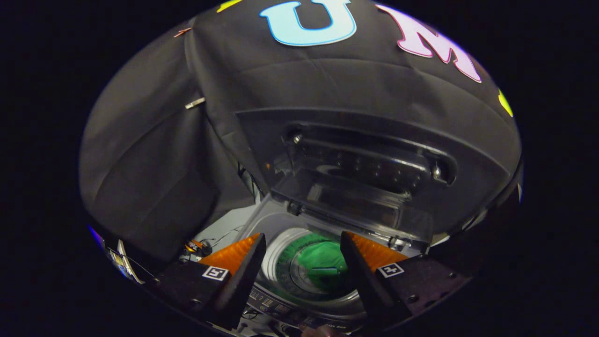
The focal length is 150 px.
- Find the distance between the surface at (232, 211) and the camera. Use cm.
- roughly 97.7 centimetres
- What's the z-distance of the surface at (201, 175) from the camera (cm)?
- roughly 77.6 centimetres
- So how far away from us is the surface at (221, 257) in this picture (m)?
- roughly 0.089 metres
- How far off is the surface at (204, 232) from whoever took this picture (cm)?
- roughly 86.3 centimetres
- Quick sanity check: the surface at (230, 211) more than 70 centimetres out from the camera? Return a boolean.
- true
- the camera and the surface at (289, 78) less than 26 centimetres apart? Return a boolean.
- false
